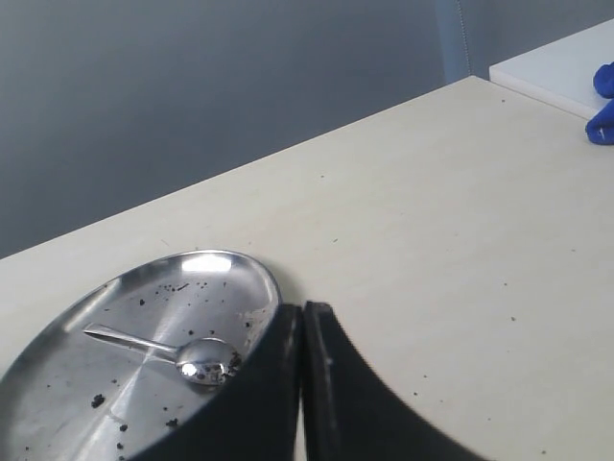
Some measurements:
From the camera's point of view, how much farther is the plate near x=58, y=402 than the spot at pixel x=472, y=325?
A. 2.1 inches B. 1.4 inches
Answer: A.
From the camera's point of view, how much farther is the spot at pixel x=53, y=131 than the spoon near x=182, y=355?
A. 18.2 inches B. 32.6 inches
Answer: A.
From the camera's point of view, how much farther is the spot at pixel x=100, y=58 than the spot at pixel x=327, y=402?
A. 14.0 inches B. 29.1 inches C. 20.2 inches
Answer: B.
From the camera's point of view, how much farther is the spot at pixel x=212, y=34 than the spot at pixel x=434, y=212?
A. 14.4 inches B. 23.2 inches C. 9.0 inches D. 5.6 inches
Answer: A.
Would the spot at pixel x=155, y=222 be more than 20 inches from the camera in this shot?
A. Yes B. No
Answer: A.
